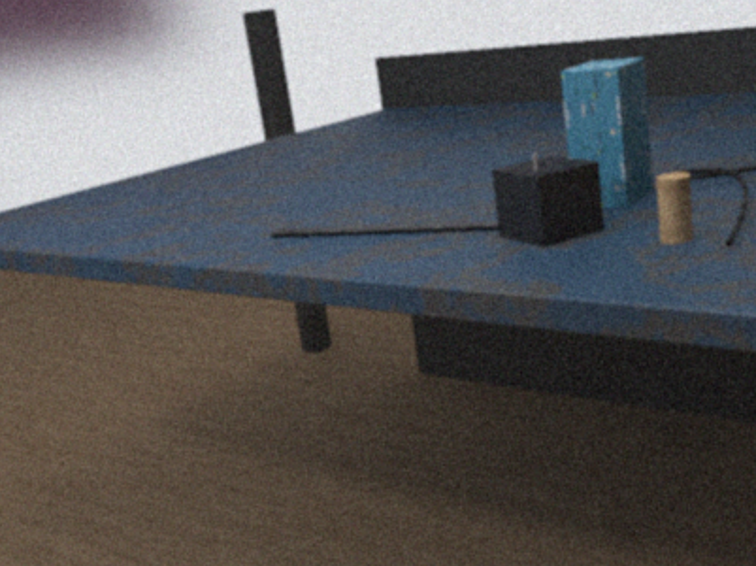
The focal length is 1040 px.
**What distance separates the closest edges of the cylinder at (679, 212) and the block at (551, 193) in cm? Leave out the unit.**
7.5

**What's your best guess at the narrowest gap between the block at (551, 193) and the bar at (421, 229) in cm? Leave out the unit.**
0.9

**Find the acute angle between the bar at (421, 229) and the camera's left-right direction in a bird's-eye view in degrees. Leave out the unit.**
25

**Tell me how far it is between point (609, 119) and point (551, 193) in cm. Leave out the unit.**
15.1

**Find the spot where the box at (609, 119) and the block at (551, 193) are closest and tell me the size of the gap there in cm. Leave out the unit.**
5.4

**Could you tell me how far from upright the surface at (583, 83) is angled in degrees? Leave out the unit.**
0

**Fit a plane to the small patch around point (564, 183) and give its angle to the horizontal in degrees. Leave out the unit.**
90

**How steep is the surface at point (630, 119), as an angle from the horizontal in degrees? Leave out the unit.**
90

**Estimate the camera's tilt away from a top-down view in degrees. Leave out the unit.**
75

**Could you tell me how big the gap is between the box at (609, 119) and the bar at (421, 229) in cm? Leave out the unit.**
7.4

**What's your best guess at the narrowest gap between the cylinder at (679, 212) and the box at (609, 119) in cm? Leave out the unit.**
13.9

